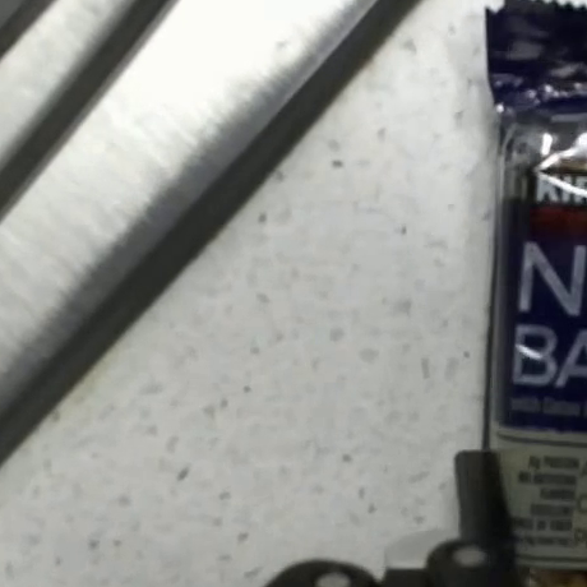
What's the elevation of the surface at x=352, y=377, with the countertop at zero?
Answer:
0.0 cm.
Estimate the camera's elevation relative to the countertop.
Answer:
18.0 cm.
